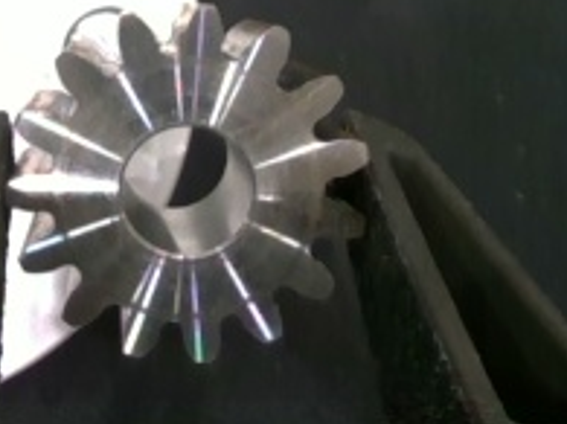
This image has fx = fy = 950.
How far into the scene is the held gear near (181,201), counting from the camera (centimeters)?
11.1 centimeters
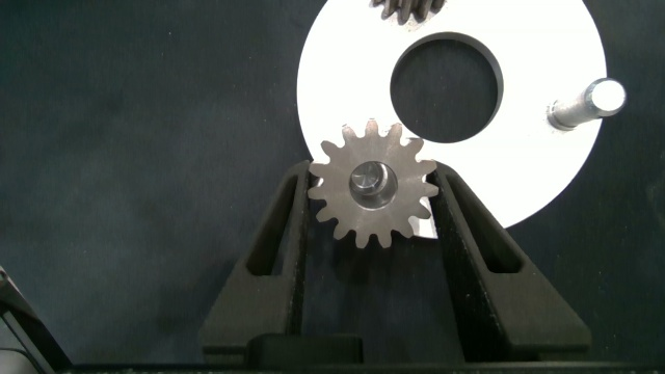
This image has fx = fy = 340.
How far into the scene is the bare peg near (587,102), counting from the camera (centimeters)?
12.8 centimeters
